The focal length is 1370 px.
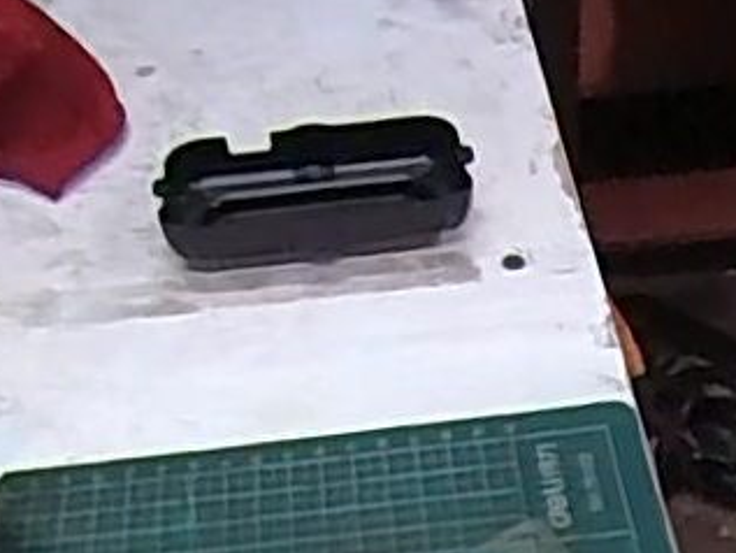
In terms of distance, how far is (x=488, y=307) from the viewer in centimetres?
48.7

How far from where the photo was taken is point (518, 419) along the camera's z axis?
0.44 meters

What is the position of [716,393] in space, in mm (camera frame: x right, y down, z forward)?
(343, 115, 1336)

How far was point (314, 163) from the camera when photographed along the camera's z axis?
0.54 meters

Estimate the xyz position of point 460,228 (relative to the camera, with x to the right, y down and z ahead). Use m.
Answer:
(0.035, -0.018, 0.512)

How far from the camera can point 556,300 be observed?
0.49 m

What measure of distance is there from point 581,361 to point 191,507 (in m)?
0.14

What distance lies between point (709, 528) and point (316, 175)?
865 mm

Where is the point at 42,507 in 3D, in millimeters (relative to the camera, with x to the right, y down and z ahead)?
(-103, 73, 433)

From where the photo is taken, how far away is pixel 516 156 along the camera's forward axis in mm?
552

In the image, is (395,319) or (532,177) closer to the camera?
(395,319)

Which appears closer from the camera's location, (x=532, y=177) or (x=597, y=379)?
(x=597, y=379)

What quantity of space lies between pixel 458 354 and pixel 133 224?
0.15 m

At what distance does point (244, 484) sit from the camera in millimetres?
431

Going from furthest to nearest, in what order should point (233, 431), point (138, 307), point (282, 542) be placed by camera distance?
point (138, 307) > point (233, 431) > point (282, 542)

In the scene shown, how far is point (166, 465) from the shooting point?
0.44m

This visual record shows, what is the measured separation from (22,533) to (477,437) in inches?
5.73

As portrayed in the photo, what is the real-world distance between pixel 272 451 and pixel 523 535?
87mm

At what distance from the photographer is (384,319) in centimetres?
48.8

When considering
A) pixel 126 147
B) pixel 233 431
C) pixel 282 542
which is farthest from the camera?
pixel 126 147

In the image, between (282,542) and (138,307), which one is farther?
(138,307)

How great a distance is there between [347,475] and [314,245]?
114mm

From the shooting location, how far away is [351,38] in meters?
0.64
